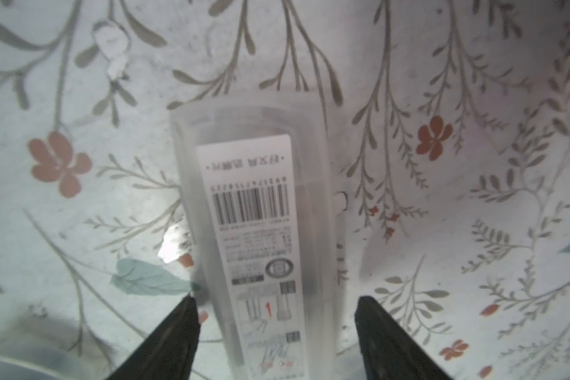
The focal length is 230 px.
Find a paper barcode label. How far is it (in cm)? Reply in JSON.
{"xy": [247, 167], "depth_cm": 7.9}
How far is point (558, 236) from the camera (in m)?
0.109
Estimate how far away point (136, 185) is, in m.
0.078
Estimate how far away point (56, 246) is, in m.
0.082
